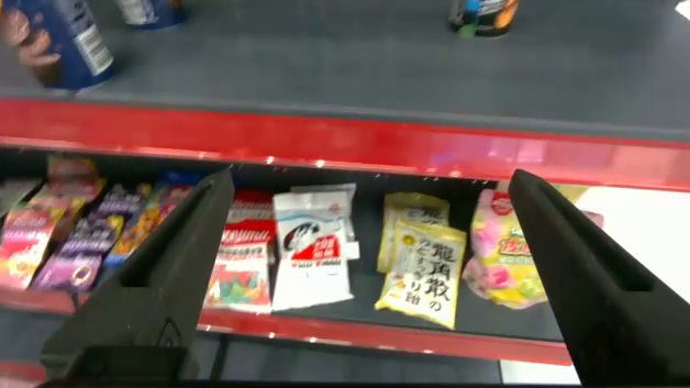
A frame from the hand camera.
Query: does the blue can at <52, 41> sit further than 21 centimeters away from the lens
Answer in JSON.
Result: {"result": true}
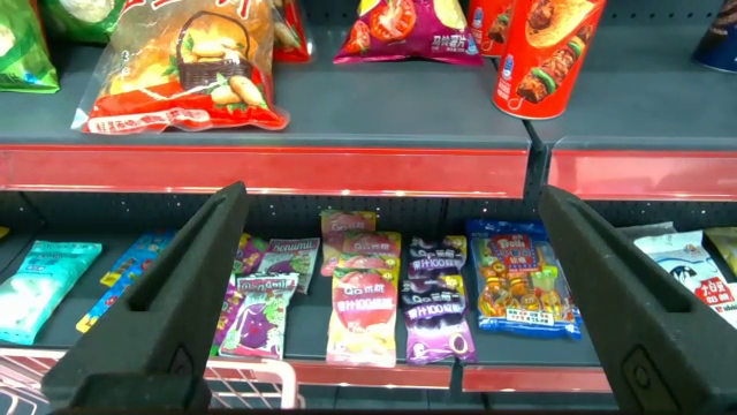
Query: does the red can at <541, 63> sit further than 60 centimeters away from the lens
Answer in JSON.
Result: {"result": false}
